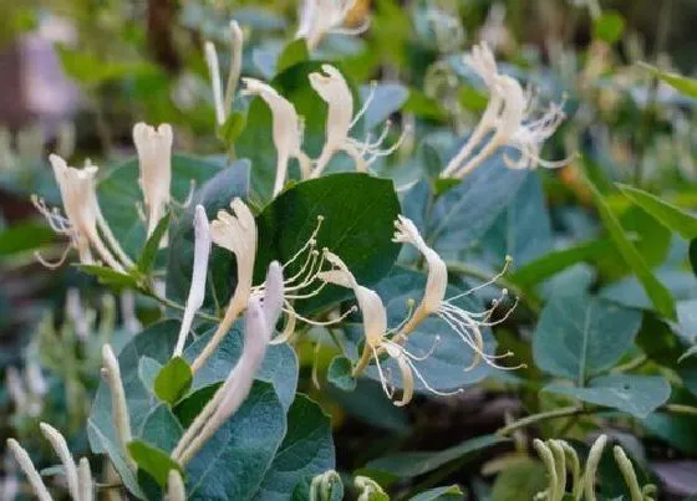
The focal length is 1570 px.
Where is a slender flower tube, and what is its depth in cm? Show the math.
Pixel: (239, 372)
Endpoints: (184, 464), (279, 265)
Apparent size = √((279 − 184)² + (464 − 265)²) = 221 px
True size ≈ 4.1 cm
Depth = focal length × true size / apparent size = 1570 × 4.1 / 221 = 29.1 cm
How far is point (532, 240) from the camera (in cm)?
47.8
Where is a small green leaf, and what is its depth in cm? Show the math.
Pixel: (634, 257)
Endpoints: (588, 180), (673, 318)
Apparent size = √((673 − 588)² + (318 − 180)²) = 162 px
True size ≈ 4.2 cm
Depth = focal length × true size / apparent size = 1570 × 4.2 / 162 = 40.7 cm
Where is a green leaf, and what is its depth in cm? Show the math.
Pixel: (186, 239)
Endpoints: (184, 301), (233, 162)
Apparent size = √((233 − 184)² + (301 − 162)²) = 147 px
True size ≈ 3.4 cm
Depth = focal length × true size / apparent size = 1570 × 3.4 / 147 = 36.3 cm
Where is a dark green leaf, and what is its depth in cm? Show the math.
Pixel: (621, 393)
Endpoints: (545, 389), (670, 394)
Apparent size = √((670 − 545)² + (394 − 389)²) = 125 px
True size ≈ 2.9 cm
Depth = focal length × true size / apparent size = 1570 × 2.9 / 125 = 36.4 cm
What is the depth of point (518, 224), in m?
0.479
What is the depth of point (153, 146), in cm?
35.9
